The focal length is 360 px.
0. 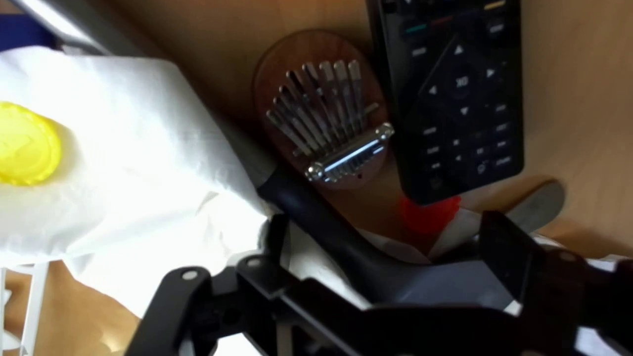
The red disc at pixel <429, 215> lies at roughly 0.191 m from the camera.
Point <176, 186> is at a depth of 0.140 m.
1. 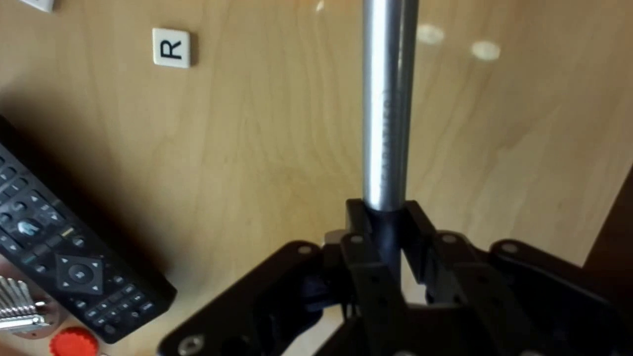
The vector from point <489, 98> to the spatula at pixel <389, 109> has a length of 0.107 m.
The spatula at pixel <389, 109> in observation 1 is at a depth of 0.137 m.
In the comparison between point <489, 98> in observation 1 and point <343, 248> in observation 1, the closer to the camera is point <343, 248> in observation 1.
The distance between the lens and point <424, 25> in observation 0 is 0.134 m.
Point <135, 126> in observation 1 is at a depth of 0.215 m.
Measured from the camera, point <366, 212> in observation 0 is 0.187 m away.
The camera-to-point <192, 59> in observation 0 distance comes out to 0.147 m.
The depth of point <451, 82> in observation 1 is 0.209 m.
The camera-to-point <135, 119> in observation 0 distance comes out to 0.120 m.
